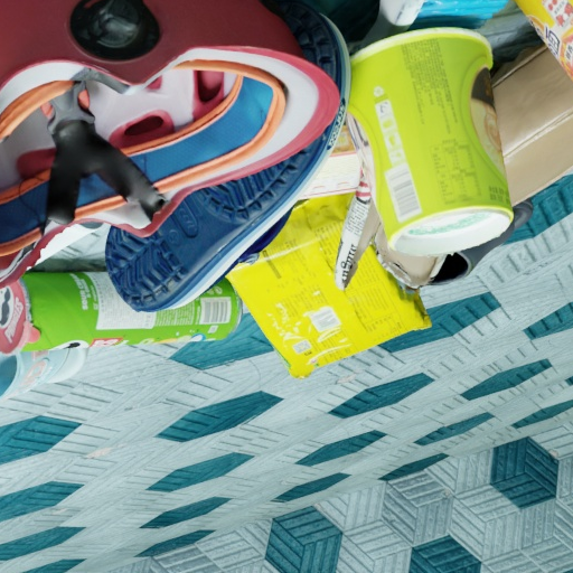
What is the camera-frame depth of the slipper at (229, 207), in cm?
70.1
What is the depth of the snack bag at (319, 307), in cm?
94.5
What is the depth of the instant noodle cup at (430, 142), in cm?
67.4
